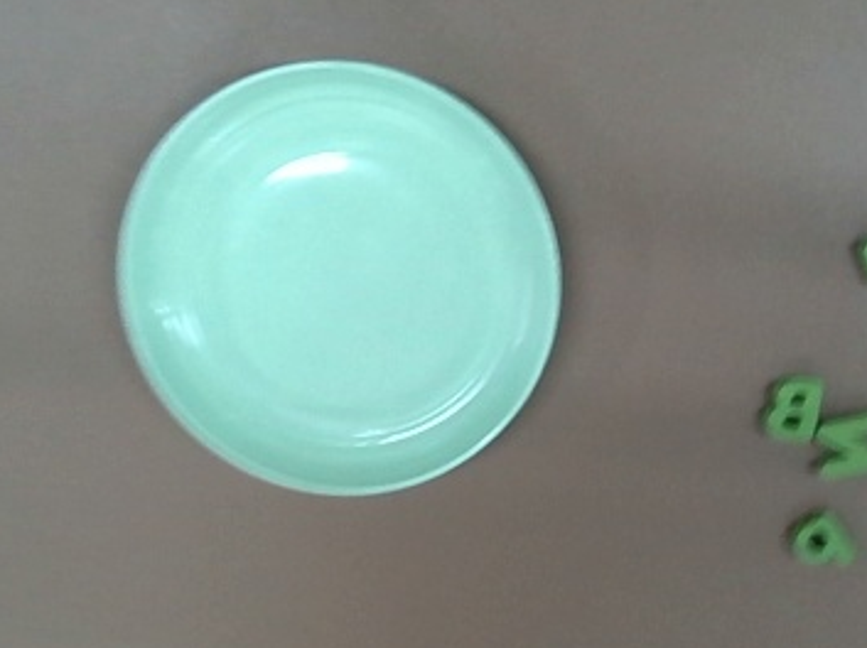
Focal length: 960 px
Which side edge of the image, left or right, would the green letters reach first if pushed sideways along the shortest route out?
right
Does the green letters appear somewhere other than left of the photo's centre?
yes
